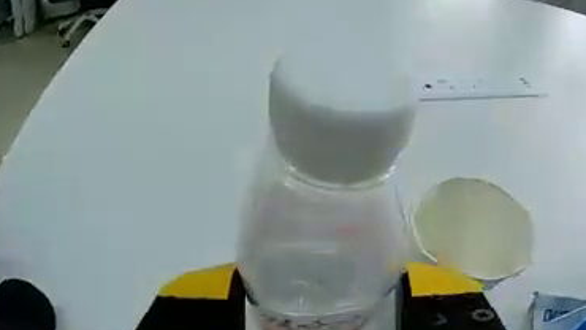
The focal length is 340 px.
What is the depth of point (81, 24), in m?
2.152
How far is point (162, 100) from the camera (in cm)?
34.1
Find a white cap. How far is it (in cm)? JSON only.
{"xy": [339, 105], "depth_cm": 5.8}
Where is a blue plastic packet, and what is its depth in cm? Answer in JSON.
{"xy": [555, 321], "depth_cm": 14.2}
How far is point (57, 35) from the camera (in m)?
2.079
